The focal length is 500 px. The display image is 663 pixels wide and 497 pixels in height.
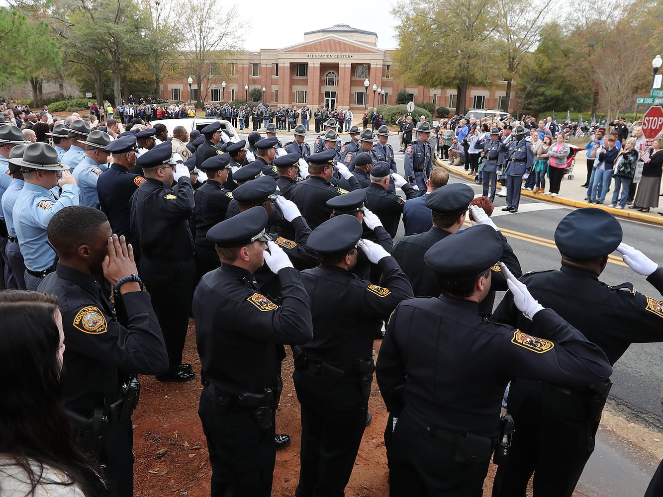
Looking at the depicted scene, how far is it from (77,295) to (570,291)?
107 inches

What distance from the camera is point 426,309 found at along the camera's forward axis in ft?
8.35

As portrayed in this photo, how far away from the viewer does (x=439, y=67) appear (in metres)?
48.3

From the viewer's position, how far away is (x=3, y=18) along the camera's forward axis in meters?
16.4

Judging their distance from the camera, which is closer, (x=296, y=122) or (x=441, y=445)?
(x=441, y=445)

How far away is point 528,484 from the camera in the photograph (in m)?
3.81

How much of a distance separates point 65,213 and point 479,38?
51090mm

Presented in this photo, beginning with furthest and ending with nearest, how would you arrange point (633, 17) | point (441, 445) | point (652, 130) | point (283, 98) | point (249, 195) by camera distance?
point (283, 98) → point (633, 17) → point (652, 130) → point (249, 195) → point (441, 445)

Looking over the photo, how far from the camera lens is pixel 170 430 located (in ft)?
13.8

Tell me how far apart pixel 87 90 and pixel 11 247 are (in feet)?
189

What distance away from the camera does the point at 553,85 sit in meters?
53.2

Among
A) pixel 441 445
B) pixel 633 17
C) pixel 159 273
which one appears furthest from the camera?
pixel 633 17

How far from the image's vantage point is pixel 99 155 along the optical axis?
244 inches

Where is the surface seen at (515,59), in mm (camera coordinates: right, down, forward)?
(18303, -18755, 49281)

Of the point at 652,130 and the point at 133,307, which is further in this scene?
the point at 652,130

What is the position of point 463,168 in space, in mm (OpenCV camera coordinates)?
(5798, -3493, 21778)

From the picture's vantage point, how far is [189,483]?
3599 mm

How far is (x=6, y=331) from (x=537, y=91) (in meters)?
60.8

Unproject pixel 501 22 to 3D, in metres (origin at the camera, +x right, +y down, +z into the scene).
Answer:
(16.32, -21.66, 47.56)

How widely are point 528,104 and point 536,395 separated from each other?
60.1 m

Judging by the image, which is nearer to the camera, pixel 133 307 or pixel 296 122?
pixel 133 307

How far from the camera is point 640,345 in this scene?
229 inches

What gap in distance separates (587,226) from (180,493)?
318cm
